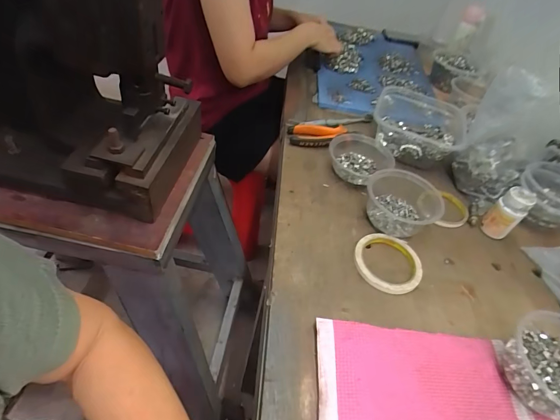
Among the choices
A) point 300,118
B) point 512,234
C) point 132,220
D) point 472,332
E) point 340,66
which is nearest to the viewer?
point 472,332

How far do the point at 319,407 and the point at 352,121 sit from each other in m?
0.559

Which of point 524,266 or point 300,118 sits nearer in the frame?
point 524,266

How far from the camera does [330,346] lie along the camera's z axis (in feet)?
1.289

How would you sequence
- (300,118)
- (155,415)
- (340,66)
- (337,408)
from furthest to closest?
(340,66) > (300,118) > (337,408) > (155,415)

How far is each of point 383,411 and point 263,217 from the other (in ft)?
4.028

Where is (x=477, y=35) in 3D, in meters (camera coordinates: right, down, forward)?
(0.636, -0.561, 1.125)

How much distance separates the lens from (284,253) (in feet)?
1.592

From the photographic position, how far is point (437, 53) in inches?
35.96

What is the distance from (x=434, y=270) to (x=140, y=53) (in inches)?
19.76

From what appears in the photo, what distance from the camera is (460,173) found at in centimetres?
63.9

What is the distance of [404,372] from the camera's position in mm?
392

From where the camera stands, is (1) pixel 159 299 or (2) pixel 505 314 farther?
(1) pixel 159 299

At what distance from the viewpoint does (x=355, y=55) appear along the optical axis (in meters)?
0.953

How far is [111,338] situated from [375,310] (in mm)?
309

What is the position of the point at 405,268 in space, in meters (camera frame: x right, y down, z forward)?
(0.179, 0.084, 0.497)

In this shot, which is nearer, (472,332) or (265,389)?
(265,389)

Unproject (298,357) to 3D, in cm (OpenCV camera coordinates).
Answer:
(2.1, 16.6, 39.2)

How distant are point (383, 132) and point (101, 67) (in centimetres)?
48.8

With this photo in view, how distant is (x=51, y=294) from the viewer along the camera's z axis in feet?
0.920

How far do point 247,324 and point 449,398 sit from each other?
0.742 metres

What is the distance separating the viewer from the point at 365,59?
3.146 ft

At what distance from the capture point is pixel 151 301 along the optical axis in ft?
1.966
